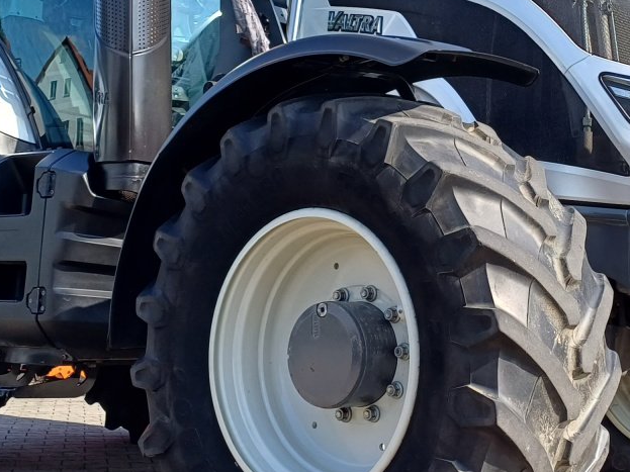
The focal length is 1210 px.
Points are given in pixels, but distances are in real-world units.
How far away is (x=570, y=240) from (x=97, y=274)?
199 centimetres

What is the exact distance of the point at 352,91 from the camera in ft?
11.6

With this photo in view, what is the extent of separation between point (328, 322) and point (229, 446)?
1.57ft

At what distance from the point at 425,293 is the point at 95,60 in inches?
84.2

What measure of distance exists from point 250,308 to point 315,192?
487mm

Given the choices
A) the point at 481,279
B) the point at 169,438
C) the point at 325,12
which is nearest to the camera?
the point at 481,279

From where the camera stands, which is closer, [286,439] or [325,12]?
[286,439]

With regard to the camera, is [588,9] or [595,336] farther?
[588,9]

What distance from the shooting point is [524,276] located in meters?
2.84

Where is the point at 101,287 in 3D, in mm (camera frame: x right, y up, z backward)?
(-744, -180, -4386)

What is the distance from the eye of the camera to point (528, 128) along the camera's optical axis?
12.8ft

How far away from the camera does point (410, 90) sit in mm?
3455

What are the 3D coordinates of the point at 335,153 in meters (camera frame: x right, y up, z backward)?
(0.05, 0.21, -3.13)

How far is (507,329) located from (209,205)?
1.06 meters

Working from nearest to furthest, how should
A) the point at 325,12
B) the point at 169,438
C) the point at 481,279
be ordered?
the point at 481,279 → the point at 169,438 → the point at 325,12

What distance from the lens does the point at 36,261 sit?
438 cm

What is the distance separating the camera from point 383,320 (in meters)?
3.20

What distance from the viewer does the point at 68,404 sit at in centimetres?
1014

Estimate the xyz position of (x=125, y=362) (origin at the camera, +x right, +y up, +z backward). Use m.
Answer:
(-0.77, -0.52, -5.11)

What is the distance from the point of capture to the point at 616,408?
15.1 ft

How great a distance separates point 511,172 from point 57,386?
9.80 ft

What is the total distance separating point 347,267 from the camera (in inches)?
135

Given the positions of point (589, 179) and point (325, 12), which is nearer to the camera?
point (589, 179)
